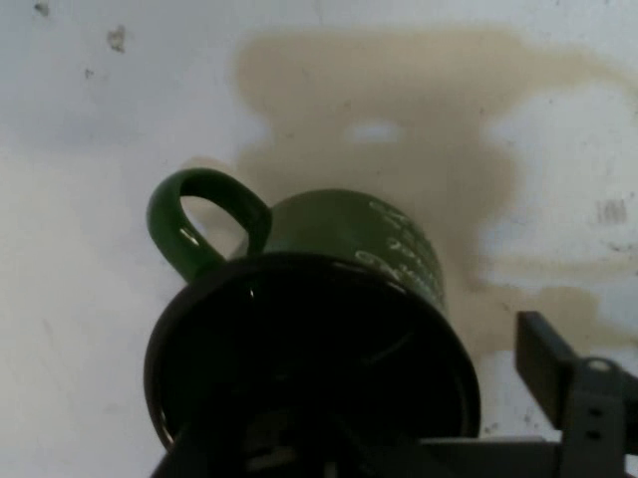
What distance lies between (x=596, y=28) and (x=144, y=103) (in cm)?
14.7

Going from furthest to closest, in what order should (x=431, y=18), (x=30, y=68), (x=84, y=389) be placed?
(x=84, y=389) > (x=30, y=68) > (x=431, y=18)

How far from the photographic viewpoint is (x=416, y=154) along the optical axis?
204 mm

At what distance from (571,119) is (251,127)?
0.104 meters

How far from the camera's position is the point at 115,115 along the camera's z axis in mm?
215

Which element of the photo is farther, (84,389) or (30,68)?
(84,389)

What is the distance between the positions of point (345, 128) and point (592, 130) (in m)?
0.078

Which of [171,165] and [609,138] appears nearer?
[609,138]

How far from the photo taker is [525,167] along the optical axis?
200 mm

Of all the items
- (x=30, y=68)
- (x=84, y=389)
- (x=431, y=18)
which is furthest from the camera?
(x=84, y=389)

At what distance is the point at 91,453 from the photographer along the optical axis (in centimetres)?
28.5

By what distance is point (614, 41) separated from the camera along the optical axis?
7.11 inches

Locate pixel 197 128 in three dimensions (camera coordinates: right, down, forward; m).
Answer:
(-0.043, -0.039, 0.212)

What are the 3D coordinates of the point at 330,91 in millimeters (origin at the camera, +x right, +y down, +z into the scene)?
(4, -49, 200)

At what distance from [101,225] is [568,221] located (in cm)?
17.1

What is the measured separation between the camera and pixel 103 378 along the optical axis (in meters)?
0.266

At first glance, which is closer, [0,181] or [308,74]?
[308,74]

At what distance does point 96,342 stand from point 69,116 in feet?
0.317

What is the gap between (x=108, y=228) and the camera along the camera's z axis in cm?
23.4

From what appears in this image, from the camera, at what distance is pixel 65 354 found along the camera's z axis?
263 mm

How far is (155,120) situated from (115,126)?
15 mm

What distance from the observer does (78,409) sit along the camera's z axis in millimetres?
275

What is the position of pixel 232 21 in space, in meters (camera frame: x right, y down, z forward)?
(-0.028, -0.070, 0.196)
